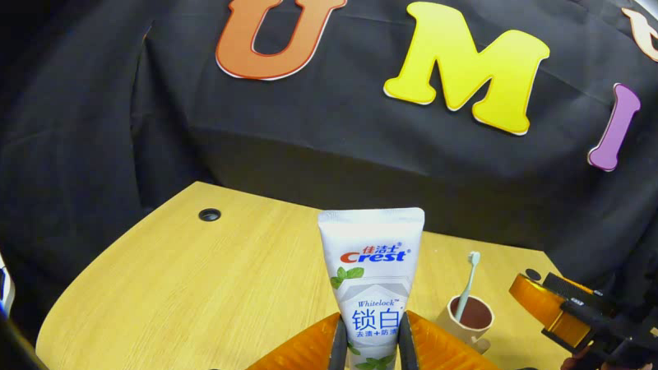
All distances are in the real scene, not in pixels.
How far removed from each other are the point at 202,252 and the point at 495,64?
0.830m

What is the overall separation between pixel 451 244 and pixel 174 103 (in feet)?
3.018

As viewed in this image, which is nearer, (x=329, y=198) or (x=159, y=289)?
(x=159, y=289)

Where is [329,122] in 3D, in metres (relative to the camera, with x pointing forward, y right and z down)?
(0.626, -0.003, -0.174)

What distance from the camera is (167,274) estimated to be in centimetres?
41.3

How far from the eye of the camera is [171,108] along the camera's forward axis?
0.648 meters

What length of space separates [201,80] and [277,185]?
1.342ft

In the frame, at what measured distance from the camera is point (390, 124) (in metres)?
0.607

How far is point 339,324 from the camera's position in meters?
0.119

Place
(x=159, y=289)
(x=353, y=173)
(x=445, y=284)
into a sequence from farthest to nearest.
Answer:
(x=353, y=173)
(x=445, y=284)
(x=159, y=289)

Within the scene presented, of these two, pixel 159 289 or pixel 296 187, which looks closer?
pixel 159 289

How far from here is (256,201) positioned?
72.3cm

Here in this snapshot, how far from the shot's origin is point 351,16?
20.69 inches

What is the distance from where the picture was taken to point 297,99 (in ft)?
2.024

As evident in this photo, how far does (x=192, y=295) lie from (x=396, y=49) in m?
0.717

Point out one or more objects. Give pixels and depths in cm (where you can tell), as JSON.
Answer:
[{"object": "white toothpaste tube", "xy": [371, 278], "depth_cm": 10.5}, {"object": "pale toothbrush", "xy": [465, 288]}, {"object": "wooden table", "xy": [183, 303], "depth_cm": 36.1}]

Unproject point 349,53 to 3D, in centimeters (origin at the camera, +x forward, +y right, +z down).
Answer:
(56.1, 3.2, -36.0)

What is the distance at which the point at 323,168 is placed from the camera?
67.5 centimetres
